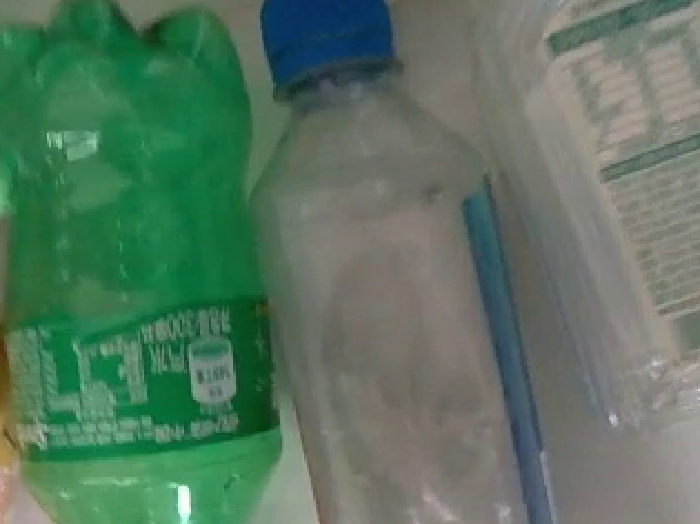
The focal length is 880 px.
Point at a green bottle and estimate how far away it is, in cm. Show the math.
Pixel: (116, 125)
Endpoints: (12, 362), (266, 339)
Size in pixels = √((266 - 12)² + (362 - 339)²) = 255 px
Real size ≈ 5.5 cm
Distance = focal length × real size / size in pixels = 880 × 5.5 / 255 = 19.0 cm
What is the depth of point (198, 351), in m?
0.186
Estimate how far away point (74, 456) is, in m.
0.184
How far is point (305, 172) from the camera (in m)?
0.198
